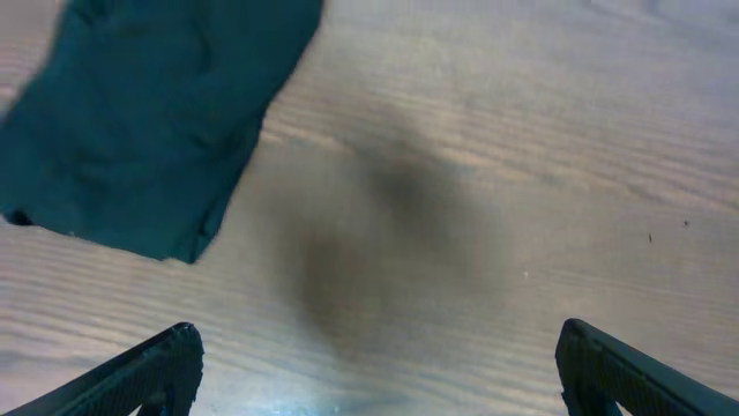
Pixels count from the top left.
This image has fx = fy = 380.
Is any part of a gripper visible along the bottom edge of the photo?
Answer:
Yes, gripper fingers are visible at the bottom left and bottom right.
How far into the scene is the spot at (151, 116), counting from the camera? Answer in millimeters. Answer in JSON.
Answer:
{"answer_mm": 279}
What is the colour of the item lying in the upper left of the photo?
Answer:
Dark green or teal
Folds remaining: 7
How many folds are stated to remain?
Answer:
7 folds
Farther one, the point at (230, 343) or the point at (567, 227)? Answer in JSON.
Answer:
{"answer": "point at (567, 227)"}
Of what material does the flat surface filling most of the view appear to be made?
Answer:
Wood, or a wood-effect material
